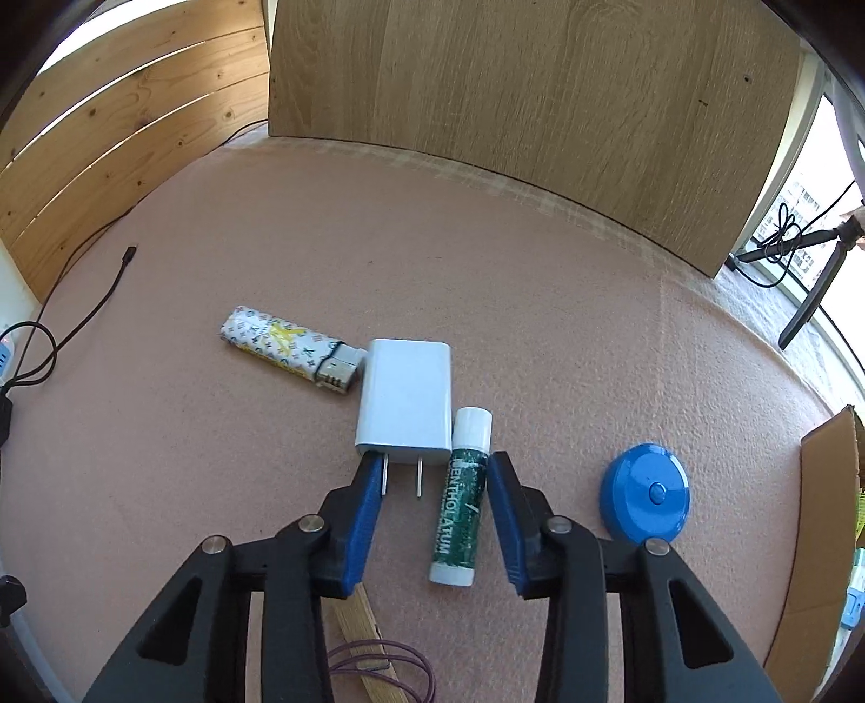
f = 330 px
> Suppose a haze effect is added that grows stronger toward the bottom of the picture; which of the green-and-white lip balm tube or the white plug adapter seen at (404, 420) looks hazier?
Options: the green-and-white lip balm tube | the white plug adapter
the green-and-white lip balm tube
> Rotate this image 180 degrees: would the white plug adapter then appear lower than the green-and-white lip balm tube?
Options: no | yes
yes
